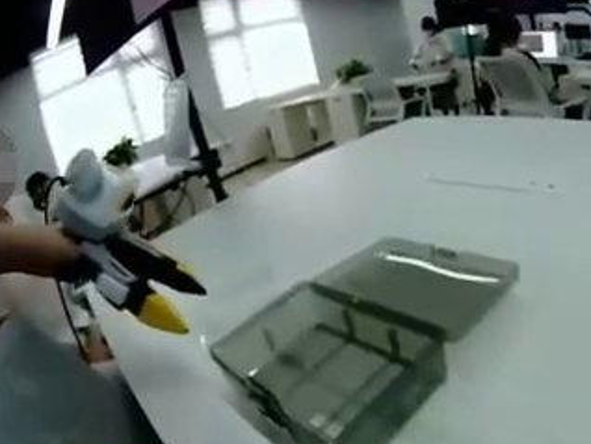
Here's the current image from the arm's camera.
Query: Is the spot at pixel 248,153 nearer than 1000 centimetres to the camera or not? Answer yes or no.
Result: Yes.
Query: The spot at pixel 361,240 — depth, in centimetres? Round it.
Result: 52 centimetres.
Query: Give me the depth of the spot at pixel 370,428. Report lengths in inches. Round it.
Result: 8 inches.
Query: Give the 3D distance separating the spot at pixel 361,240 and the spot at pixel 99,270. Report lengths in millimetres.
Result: 332 millimetres.
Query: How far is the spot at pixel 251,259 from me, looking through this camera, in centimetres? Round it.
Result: 59 centimetres.
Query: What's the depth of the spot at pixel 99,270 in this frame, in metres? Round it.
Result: 0.33 metres.
